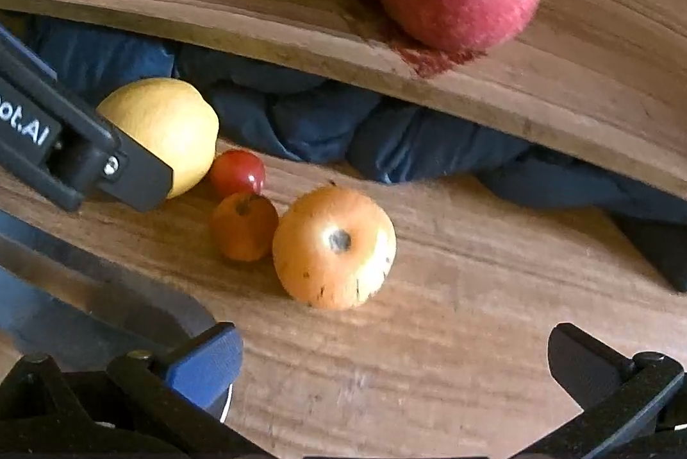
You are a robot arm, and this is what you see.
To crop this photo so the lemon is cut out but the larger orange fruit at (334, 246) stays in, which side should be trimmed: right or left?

Left

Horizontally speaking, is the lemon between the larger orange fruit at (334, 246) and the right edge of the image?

No

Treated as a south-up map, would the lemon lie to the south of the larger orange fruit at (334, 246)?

Yes

